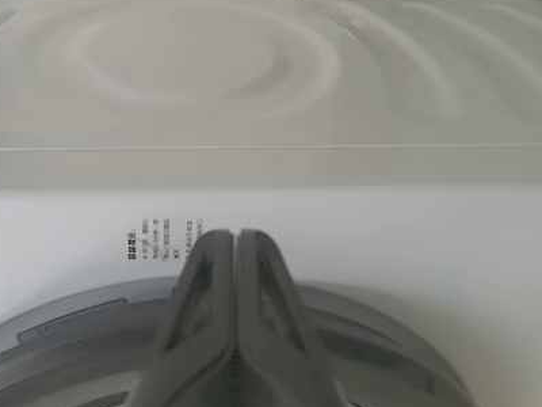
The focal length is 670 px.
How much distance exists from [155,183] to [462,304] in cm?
21.5

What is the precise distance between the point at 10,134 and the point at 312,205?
0.636 ft

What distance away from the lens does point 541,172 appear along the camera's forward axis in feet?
1.366

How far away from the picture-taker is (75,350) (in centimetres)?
38.3

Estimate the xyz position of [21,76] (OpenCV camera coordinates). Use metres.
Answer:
(-0.191, -0.095, 0.477)

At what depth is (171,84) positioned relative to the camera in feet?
1.585

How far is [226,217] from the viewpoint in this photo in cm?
38.5

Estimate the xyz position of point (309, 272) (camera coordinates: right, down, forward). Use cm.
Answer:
(2.1, 4.1, 41.5)

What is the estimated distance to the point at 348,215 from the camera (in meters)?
0.396

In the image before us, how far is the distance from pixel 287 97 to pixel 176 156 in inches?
4.68

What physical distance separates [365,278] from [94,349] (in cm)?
16.9

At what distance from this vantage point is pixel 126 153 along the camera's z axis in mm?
396

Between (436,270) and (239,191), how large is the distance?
139mm

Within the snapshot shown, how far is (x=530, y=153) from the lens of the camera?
0.433 meters

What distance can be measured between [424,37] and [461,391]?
323mm

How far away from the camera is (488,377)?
48.9 centimetres

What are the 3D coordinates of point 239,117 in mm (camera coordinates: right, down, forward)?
(-24, -59, 446)

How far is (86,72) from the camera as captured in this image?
0.489 meters
